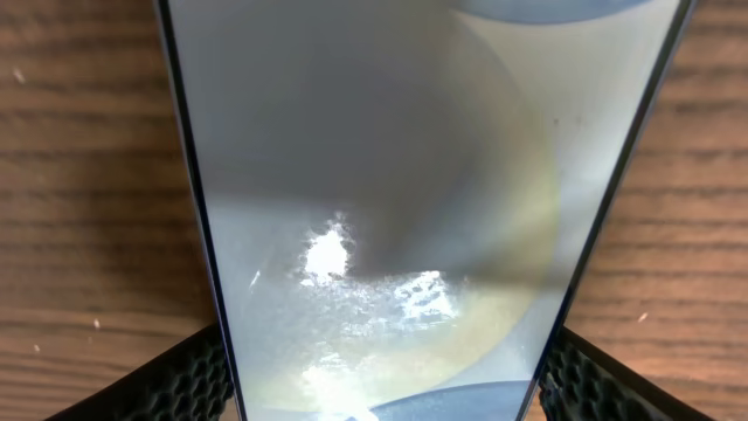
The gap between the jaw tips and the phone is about two inches.
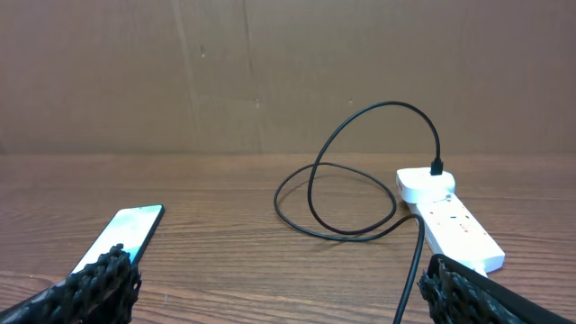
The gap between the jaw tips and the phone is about sixteen inches.
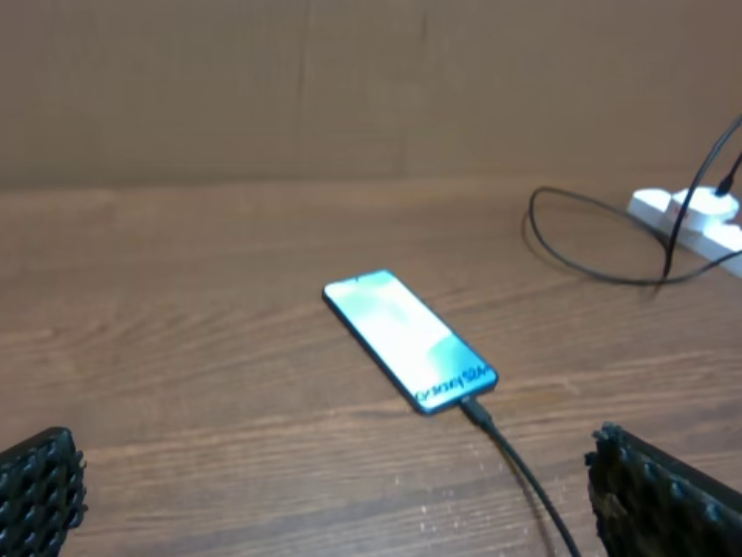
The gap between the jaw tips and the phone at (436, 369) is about twelve inches.
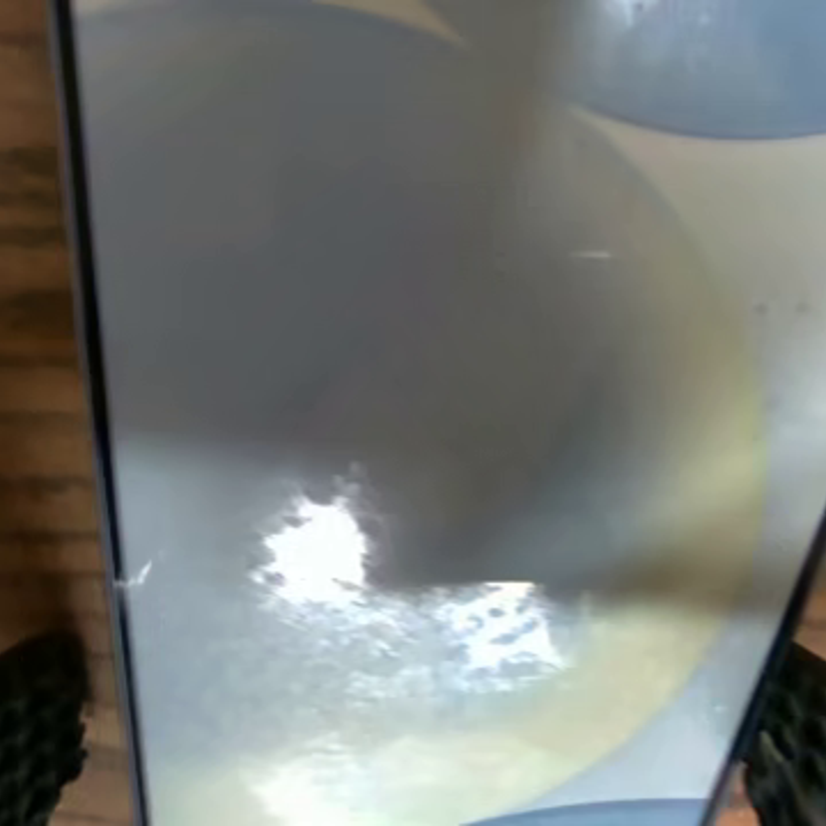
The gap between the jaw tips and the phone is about two inches.
